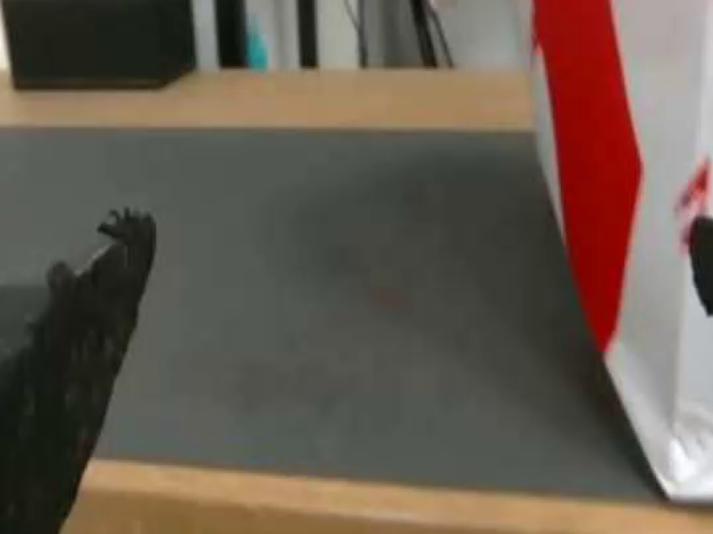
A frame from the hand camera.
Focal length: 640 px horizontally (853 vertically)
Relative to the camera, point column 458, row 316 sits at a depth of 0.364 m.
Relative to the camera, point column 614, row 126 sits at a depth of 0.238 m.
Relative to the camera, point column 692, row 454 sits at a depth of 0.246 m.
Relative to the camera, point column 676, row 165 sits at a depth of 0.217 m.
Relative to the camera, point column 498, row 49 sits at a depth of 3.050 m.
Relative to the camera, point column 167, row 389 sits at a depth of 0.315 m.
